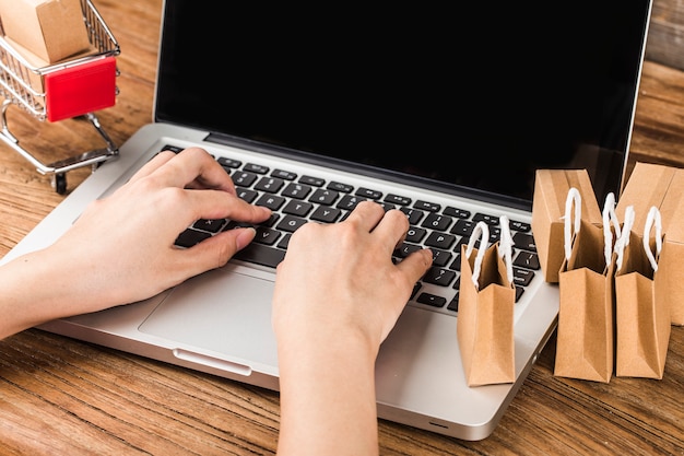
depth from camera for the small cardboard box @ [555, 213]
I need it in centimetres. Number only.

78.8

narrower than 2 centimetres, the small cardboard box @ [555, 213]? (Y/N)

N

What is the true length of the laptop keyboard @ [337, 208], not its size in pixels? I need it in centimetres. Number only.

25.5

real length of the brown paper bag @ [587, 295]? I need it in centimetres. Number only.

10.6

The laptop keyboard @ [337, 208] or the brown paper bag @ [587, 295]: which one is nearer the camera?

brown paper bag

